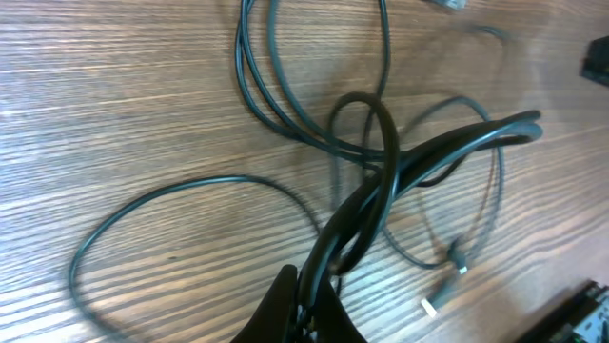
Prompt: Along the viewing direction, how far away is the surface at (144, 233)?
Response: Roughly 147 mm

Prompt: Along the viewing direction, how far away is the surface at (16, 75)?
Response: Roughly 117 mm

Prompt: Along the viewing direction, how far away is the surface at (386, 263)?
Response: Roughly 230 mm

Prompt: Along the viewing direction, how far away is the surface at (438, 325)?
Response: Roughly 274 mm

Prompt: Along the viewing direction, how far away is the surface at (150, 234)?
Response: Roughly 149 mm

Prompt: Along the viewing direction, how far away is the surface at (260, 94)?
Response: Roughly 164 mm

